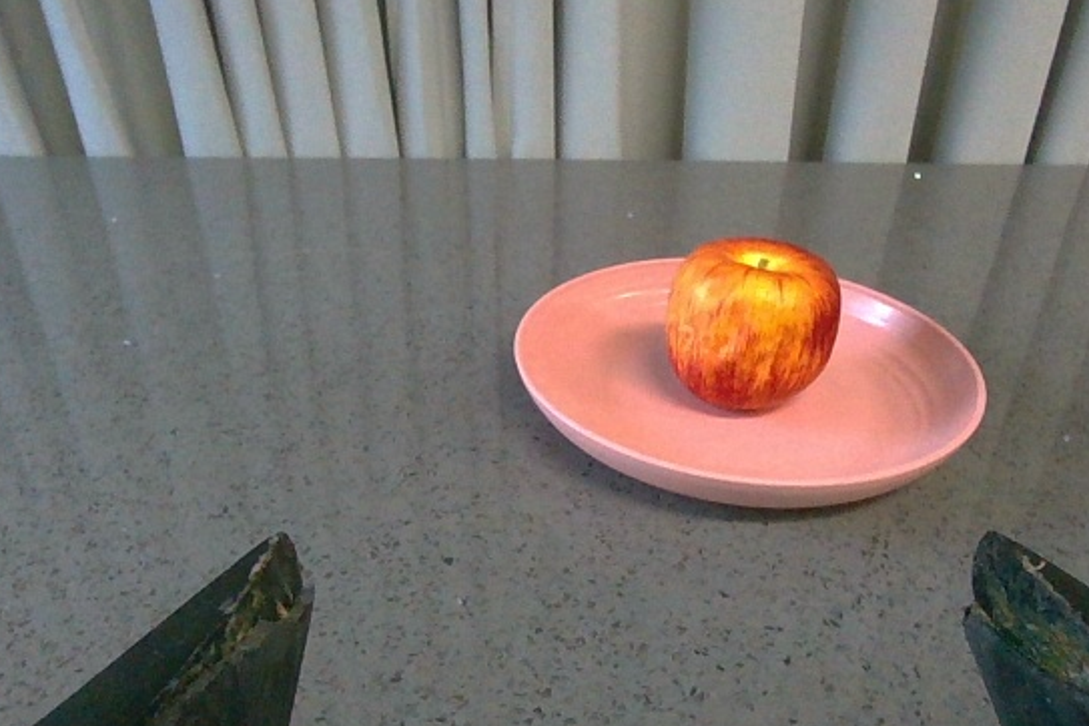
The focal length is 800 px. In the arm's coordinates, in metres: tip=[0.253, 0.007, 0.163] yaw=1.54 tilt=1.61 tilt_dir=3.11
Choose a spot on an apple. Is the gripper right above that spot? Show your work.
Apple: pixel (755, 303)
Spot straight below the gripper: below the image
Offset right in the image ≈ 0.069 m
Offset up in the image ≈ 0.198 m
Image right, in the arm's axes = (cos(yaw), sin(yaw)) = (cos(1.54), sin(1.54)) = (0.031, 1.000)
Image up, in the arm's axes = (-sin(yaw), cos(yaw)) = (-1.000, 0.031)
Move = offset right * image right + offset up * image up = 0.069 * (0.031, 1.000) + 0.198 * (-1.000, 0.031) = (-0.196, 0.075) m
New position = tip + move = (0.253, 0.007) + (-0.196, 0.075) = (0.057, 0.082) m
Length of the move = sqrt((-0.196)^2 + 0.075^2) = 0.210 m
Lined up (within 0.02 m)? 0.210 >= 0.02, so no
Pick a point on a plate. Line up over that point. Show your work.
Plate: pixel (897, 400)
Spot straight below the gripper: below the image
Offset right in the image ≈ 0.141 m
Offset up in the image ≈ 0.217 m
Image right, in the arm's axes = (cos(yaw), sin(yaw)) = (cos(1.54), sin(1.54)) = (0.031, 1.000)
Image up, in the arm's axes = (-sin(yaw), cos(yaw)) = (-1.000, 0.031)
Move = offset right * image right + offset up * image up = 0.141 * (0.031, 1.000) + 0.217 * (-1.000, 0.031) = (-0.213, 0.148) m
New position = tip + move = (0.253, 0.007) + (-0.213, 0.148) = (0.040, 0.155) m
Length of the move = sqrt((-0.213)^2 + 0.148^2) = 0.259 m
Lined up to begin with (within 0.02 m)? 0.259 >= 0.02, so no
